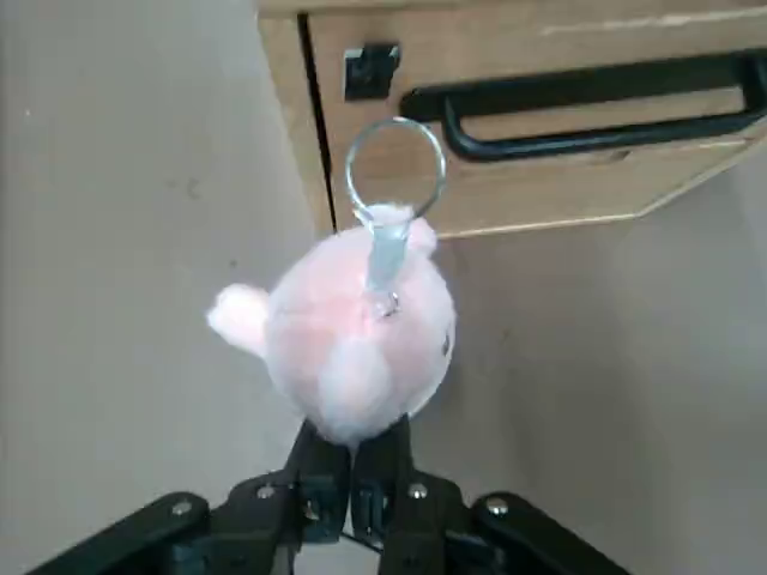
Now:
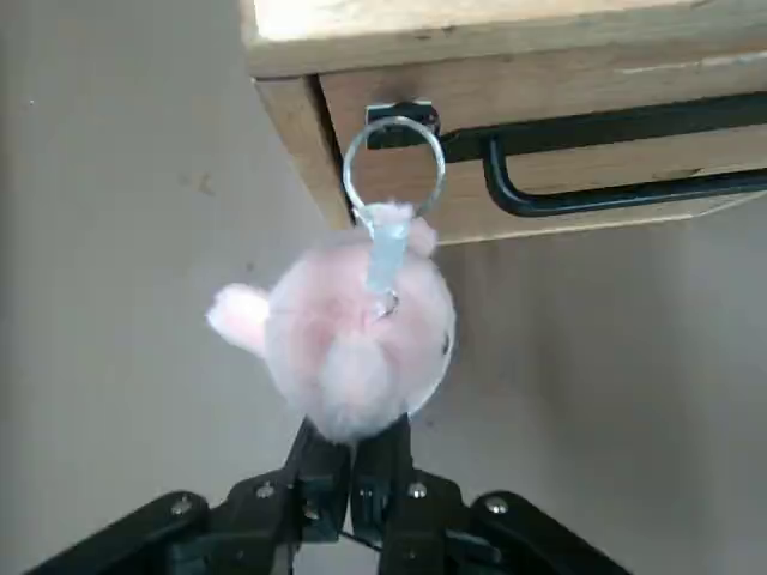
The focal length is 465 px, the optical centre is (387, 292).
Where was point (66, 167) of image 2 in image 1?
[56, 174]
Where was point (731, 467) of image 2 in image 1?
[686, 440]
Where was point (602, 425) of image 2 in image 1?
[566, 405]
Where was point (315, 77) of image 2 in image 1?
[304, 17]
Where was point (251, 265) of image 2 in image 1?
[235, 262]
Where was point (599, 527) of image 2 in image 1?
[570, 503]
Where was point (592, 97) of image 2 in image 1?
[522, 57]
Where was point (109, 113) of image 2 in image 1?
[100, 126]
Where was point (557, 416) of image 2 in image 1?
[525, 397]
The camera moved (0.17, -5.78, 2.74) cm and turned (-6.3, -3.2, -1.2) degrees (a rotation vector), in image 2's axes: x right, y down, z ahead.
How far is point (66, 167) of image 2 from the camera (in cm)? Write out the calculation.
In image 1: (56, 174)
Lens distortion: small
With the camera's turn undone = (56, 174) rotated by (6.3, 3.2, 1.2) degrees = (86, 117)
Shift in y = 117 − 167 = -50 px
Pixels from centre = 117 − 292 = -175 px
Depth = (focal length × move down − pixels from centre × move ahead) / shift = (465 × (-5.78) − (-175) × 2.74) / (-50) = (-2687.7 − (-479.5)) / (-50) = -2208.2 / (-50) = 44.2 cm
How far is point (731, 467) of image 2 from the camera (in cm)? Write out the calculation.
In image 1: (686, 440)
Lens distortion: small
With the camera's turn undone = (686, 440) rotated by (6.3, 3.2, 1.2) degrees = (712, 396)
Shift in y = 396 − 467 = -71 px
Pixels from centre = 396 − 292 = 104 px
Depth = (focal length × move down − pixels from centre × move ahead) / shift = (465 × (-5.78) − 104 × 2.74) / (-71) = (-2687.7 − 284.96) / (-71) = -2972.66 / (-71) = 41.9 cm
